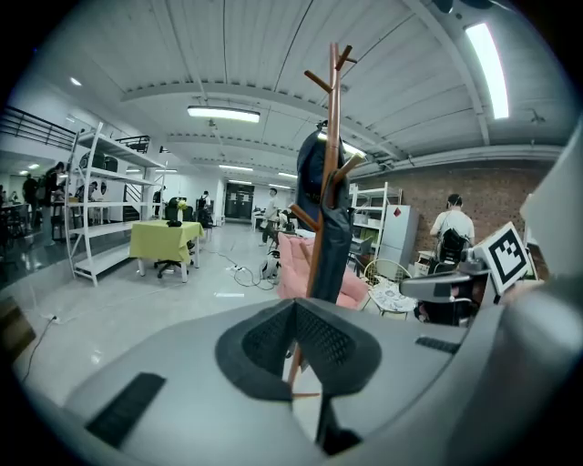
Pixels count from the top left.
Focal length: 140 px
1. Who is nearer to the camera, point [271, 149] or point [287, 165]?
point [271, 149]
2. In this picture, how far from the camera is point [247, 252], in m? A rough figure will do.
3.0 m
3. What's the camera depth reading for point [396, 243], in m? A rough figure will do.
2.2 m
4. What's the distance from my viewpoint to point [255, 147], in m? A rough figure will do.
3.2 m
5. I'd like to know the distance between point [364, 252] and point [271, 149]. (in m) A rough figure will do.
3.4 m
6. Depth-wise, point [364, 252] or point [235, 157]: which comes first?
point [364, 252]
